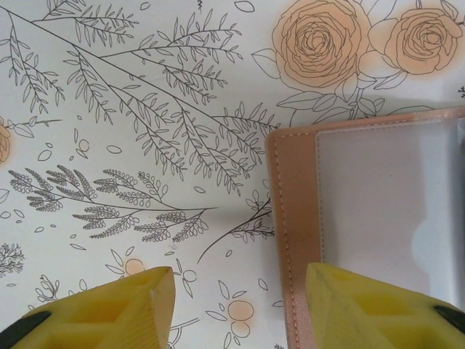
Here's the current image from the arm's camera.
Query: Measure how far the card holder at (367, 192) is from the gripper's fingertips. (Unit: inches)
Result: Approximately 2.3 inches
